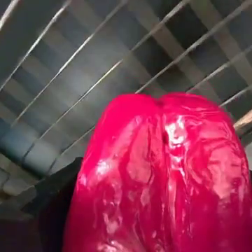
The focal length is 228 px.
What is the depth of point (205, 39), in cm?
14.6
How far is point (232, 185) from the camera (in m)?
0.065
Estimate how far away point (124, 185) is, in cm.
6.6
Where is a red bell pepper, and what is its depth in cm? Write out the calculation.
Location: (164, 174)
Opposite edges: (78, 172), (249, 172)
Apparent size = 249 - 78 = 171 px
Actual size: about 5.3 cm
Depth = focal length * actual size / apparent size = 228 * 5.3 / 171 = 7.1 cm
